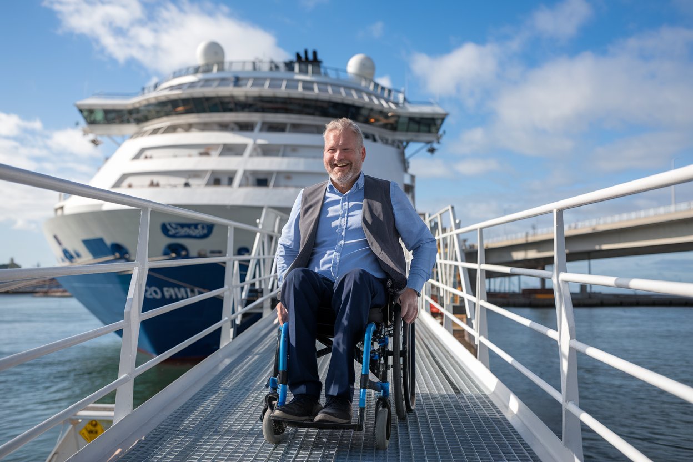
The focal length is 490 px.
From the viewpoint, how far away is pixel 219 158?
11773mm

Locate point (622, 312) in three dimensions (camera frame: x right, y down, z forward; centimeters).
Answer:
(1587, 467, 2805)

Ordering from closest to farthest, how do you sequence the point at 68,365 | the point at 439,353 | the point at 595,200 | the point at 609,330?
the point at 595,200, the point at 439,353, the point at 68,365, the point at 609,330

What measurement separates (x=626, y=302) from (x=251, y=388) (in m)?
39.7

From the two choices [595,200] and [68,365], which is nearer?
[595,200]

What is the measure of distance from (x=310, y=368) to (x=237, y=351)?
2014 mm

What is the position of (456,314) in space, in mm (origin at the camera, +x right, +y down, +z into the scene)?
(1558, 1187, 6938)

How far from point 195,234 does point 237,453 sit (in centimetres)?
788

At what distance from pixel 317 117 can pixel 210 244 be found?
5.58 metres

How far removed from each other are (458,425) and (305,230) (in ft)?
3.69

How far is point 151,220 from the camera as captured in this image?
31.1 feet

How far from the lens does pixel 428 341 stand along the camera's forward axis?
4.56 m

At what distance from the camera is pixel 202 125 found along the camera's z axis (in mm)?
13414

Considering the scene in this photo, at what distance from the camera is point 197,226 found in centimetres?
934

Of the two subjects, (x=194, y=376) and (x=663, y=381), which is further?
(x=194, y=376)

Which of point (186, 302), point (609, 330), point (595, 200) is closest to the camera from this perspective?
point (595, 200)

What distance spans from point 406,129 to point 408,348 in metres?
13.6

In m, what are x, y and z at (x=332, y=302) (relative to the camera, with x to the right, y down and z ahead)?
(-0.06, 0.30, 2.02)

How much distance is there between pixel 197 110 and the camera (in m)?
13.1

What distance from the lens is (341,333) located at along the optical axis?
1.93 metres

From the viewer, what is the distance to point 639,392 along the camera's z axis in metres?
7.05

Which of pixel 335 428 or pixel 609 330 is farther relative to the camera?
pixel 609 330

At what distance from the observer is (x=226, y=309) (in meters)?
3.95
